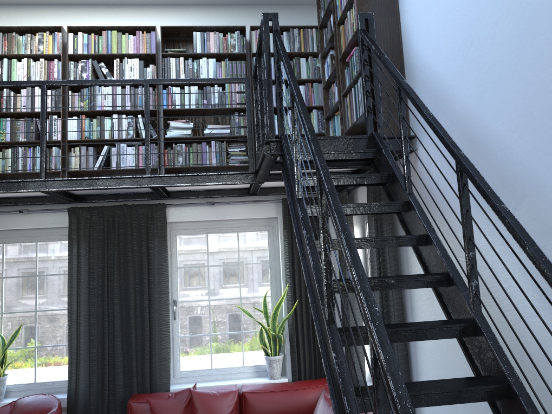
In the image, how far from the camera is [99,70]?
4665mm

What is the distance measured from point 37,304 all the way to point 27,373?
2.15 feet

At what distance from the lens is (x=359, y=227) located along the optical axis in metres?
4.69

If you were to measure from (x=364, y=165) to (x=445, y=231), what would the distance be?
106 cm

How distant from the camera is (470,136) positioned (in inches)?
92.5

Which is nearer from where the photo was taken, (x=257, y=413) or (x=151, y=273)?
(x=257, y=413)

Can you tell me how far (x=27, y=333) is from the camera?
15.6 ft

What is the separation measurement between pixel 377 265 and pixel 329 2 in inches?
84.9

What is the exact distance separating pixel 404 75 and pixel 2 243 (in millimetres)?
4109

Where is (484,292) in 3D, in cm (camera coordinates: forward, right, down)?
(231, 99, 41)

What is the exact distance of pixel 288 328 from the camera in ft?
15.8

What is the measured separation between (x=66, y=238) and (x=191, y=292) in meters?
1.37

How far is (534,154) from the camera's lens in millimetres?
1874

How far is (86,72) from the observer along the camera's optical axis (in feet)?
15.2

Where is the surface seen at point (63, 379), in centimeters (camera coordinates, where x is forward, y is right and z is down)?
(473, -207, 167)

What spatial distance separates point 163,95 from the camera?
185 inches

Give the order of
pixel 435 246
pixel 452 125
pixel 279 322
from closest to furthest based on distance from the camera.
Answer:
pixel 435 246 < pixel 452 125 < pixel 279 322

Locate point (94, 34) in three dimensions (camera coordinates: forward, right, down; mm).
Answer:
(4701, -1802, -1707)

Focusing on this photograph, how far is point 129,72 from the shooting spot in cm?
468

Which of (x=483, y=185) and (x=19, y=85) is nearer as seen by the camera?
(x=483, y=185)

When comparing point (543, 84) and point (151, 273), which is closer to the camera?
point (543, 84)

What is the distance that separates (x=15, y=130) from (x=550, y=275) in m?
4.61

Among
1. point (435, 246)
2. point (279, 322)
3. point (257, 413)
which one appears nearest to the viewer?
point (435, 246)
